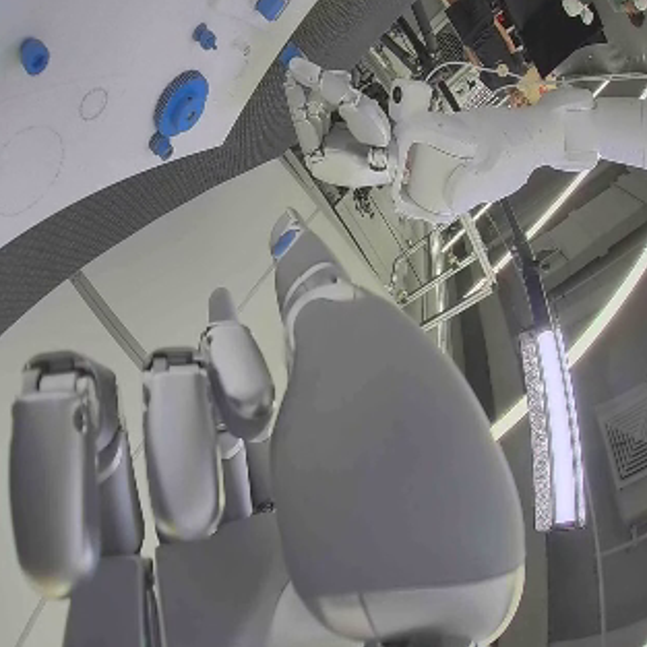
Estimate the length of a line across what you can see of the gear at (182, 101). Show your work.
Physical size ≈ 6.1 cm
Edges: (165, 137), (198, 72)
Apparent size = √((198 − 165)² + (137 − 72)²) = 73 px
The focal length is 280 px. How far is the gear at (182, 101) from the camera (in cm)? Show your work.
Distance from the camera = focal length × physical size / apparent size = 280 × 6.1 / 73 = 23.4 cm
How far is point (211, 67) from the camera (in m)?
0.228
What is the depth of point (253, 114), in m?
0.406
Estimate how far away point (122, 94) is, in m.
0.165
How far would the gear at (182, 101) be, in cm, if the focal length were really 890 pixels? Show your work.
Distance from the camera = focal length × physical size / apparent size = 890 × 6.1 / 73 = 74.4 cm
